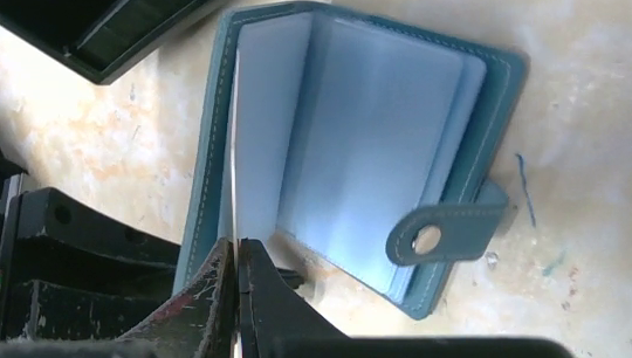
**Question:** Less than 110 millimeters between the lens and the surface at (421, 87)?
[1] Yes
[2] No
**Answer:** [2]

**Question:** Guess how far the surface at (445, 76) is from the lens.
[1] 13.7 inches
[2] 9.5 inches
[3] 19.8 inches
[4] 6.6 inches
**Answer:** [4]

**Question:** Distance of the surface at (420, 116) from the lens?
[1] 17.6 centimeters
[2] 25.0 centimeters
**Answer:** [1]

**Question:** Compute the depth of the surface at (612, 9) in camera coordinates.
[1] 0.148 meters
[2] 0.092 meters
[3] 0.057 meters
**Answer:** [1]

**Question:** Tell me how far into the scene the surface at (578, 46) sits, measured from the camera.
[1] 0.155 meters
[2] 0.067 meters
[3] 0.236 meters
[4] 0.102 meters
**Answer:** [1]

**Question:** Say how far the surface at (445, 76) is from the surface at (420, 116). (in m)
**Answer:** 0.015 meters

